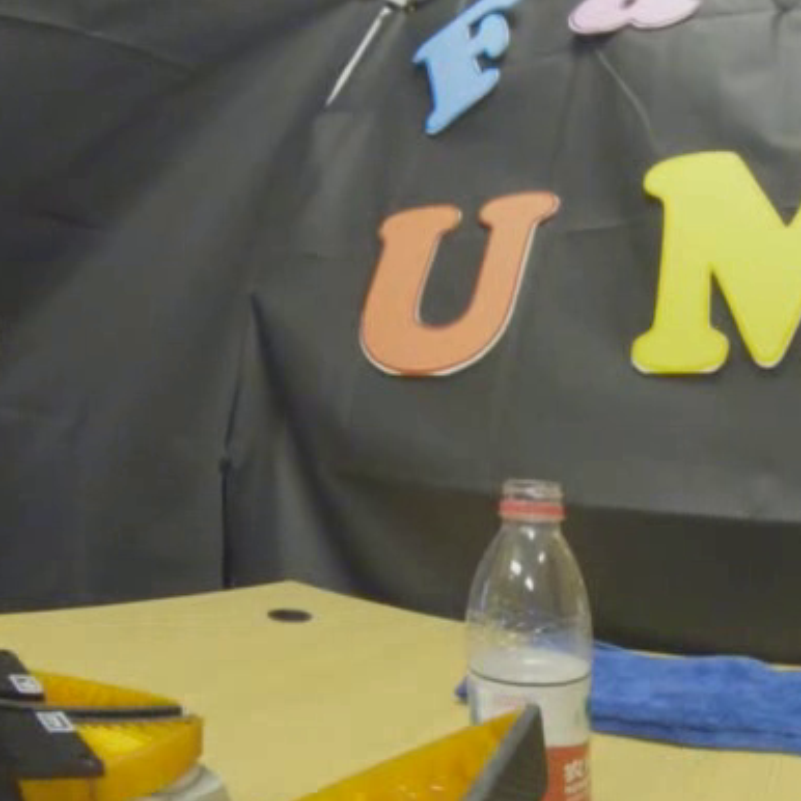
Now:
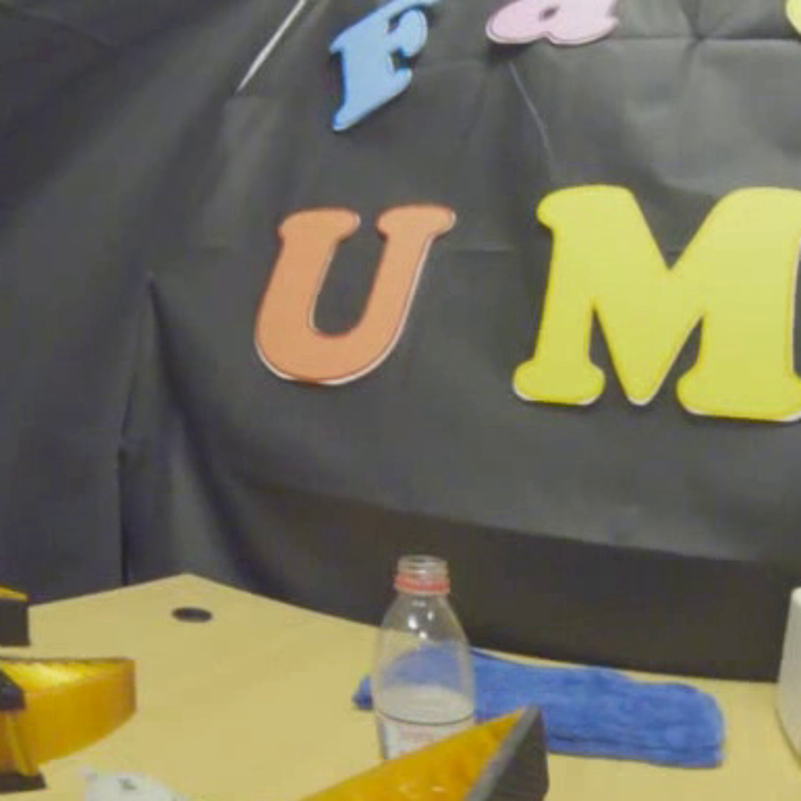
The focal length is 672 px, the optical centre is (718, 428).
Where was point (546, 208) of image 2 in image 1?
[653, 179]
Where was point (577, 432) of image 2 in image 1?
[704, 402]
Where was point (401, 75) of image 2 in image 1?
[489, 75]
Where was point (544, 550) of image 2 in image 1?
[674, 530]
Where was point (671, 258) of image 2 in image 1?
[787, 214]
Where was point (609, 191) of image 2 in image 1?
[716, 157]
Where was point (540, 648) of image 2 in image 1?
[673, 638]
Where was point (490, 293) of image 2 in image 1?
[602, 269]
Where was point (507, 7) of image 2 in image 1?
[586, 1]
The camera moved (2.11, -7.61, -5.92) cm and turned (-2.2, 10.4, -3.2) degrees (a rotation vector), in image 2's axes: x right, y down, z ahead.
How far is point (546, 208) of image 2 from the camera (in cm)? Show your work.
Same point in image 1: (653, 179)
Lens distortion: too large to triangulate
Estimated depth: about 87.7 cm
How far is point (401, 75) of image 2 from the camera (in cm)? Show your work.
Same point in image 1: (489, 75)
Lens distortion: too large to triangulate
Estimated depth: about 101.1 cm
